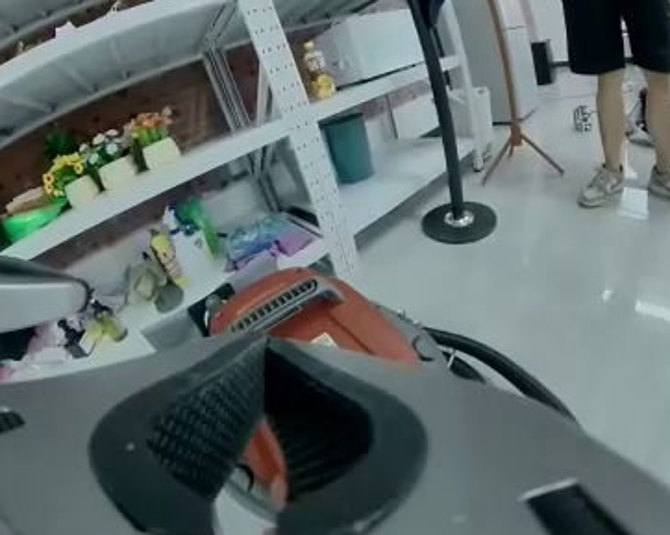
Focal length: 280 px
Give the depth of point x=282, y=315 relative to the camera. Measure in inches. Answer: It's roughly 11.5 inches from the lens.
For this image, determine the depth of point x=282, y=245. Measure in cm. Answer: 93.4 centimetres from the camera.
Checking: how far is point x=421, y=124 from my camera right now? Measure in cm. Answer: I'd estimate 184.2 centimetres.
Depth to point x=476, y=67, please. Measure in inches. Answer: 64.8 inches.
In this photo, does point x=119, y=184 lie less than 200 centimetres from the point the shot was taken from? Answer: yes
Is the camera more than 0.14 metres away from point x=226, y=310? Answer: yes
